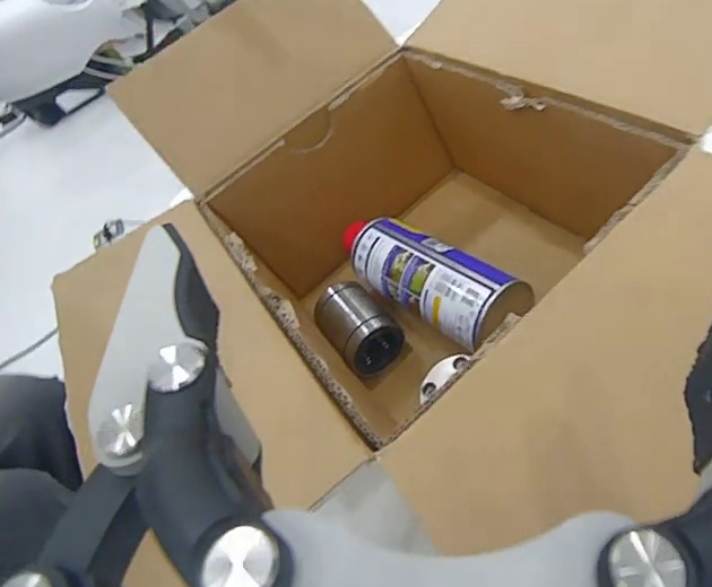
[request] Checking: how far is the can from my camera right now? No need to be exact. Say it as you would aloud. If something is missing from the image, reply skip.
[reply] Forty centimetres.
[request] Would the surface at [674, 338] be farther from the viewpoint than the surface at [103, 137]? Reply YES or NO.
[reply] NO.
[request] Tell me the distance from the viewpoint to the surface at [427, 63]. No need to be exact. Say it as you would aloud.
[reply] Forty-six centimetres.
